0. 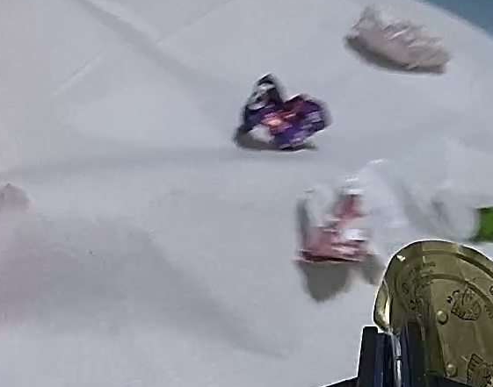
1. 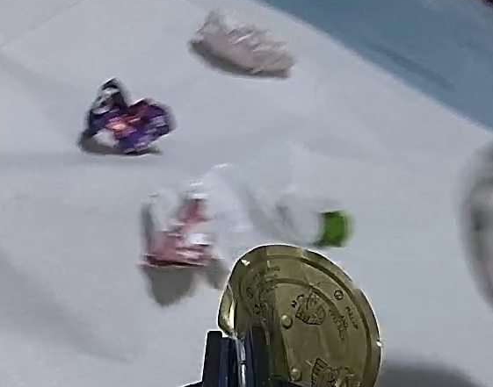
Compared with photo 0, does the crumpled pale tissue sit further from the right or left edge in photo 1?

right

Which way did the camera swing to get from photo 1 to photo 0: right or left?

left

